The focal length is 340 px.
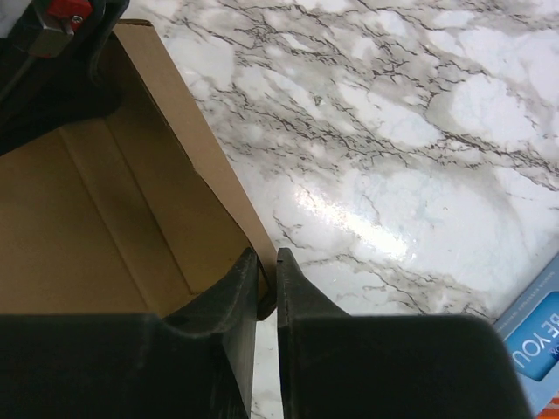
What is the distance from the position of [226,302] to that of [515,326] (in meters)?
0.216

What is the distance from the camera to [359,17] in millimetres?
220

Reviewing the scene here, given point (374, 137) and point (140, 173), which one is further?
point (374, 137)

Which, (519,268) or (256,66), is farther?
(519,268)

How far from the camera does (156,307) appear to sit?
0.196 m

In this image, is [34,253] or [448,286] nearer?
[34,253]

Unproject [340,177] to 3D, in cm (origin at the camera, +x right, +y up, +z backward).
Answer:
(3.7, 2.2, -22.0)

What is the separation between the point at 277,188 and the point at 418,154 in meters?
0.097

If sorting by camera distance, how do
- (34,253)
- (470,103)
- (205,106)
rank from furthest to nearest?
(470,103) > (205,106) > (34,253)

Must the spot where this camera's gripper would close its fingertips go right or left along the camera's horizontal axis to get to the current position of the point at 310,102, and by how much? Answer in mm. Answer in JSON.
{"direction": "right", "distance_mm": 24}

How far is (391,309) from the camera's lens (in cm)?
22.7

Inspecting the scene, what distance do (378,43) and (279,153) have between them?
9.8 cm

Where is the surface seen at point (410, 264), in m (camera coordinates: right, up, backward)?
(0.085, -0.035, -0.228)

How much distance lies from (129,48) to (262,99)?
9.6cm

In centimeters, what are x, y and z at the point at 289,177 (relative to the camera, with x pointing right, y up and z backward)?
(0.5, 2.1, -21.6)

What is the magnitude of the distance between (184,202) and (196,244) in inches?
1.00

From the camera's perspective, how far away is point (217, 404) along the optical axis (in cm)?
6.7

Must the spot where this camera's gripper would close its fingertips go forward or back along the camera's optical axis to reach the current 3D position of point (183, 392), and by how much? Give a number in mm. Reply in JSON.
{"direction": "back", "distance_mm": 99}

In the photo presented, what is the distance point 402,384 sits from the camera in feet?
0.098

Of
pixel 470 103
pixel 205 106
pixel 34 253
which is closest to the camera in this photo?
pixel 34 253

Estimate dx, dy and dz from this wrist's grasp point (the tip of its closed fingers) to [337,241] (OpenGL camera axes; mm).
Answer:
(42, 0, -72)

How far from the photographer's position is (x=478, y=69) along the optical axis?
0.758 ft

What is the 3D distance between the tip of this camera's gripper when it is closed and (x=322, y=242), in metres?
0.078

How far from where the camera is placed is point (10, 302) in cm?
16.6

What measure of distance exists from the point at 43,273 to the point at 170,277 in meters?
0.064

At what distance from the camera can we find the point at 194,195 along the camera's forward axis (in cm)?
18.7

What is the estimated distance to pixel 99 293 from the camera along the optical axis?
7.25 inches
